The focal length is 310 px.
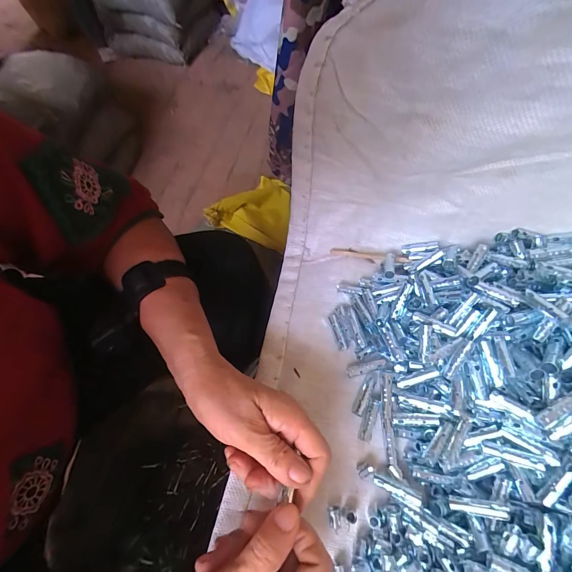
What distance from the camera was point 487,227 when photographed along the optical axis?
315mm

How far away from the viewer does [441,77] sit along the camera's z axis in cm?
20.9

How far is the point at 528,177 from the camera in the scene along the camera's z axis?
0.832 ft

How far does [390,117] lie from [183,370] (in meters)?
0.259

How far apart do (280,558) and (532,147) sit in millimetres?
325

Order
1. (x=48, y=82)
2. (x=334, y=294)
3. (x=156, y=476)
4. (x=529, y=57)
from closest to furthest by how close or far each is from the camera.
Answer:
(x=529, y=57) → (x=334, y=294) → (x=156, y=476) → (x=48, y=82)

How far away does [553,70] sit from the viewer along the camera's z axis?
7.26 inches

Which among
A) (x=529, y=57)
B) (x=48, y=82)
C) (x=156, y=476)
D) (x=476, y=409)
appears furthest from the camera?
(x=48, y=82)

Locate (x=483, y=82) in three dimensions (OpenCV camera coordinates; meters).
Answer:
(0.131, -0.135, 0.203)

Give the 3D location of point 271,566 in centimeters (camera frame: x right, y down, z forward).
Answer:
(-0.8, 16.3, 17.8)

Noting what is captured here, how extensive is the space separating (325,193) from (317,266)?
8.6 centimetres

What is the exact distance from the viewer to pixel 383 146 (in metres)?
0.271

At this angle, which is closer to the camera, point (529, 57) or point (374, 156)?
point (529, 57)

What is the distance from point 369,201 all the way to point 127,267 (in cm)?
25.8

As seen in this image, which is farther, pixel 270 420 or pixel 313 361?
pixel 313 361

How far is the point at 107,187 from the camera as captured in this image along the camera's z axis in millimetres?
302

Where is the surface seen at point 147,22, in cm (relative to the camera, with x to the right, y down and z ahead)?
(-79.2, -150.6, 175.7)

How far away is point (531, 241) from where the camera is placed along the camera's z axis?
308mm

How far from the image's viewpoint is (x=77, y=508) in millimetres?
497

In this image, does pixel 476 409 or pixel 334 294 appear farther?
pixel 334 294

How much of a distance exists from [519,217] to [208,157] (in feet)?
4.796

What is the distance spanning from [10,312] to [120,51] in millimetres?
2508

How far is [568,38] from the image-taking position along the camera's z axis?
0.169 meters
